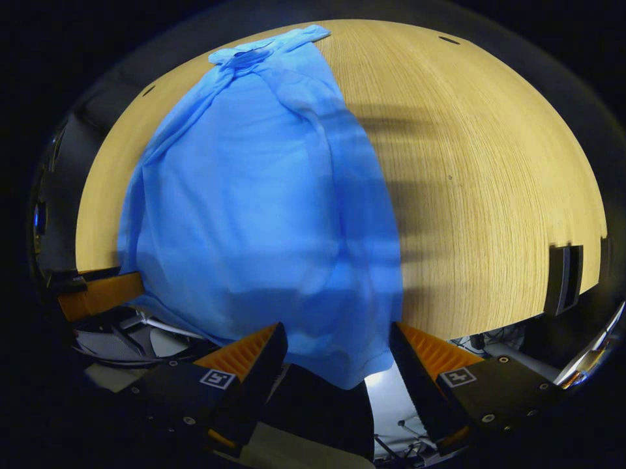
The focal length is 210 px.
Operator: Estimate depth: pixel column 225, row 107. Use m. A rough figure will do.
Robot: 0.17 metres.
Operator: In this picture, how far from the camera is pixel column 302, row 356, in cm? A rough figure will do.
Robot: 13 centimetres.
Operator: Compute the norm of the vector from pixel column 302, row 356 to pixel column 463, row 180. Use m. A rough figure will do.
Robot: 0.19 metres.
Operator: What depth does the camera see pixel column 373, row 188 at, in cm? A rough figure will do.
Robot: 13 centimetres.
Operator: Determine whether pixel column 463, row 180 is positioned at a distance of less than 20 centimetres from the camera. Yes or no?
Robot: Yes.
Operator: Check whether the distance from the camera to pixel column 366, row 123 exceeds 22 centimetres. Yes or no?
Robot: No.
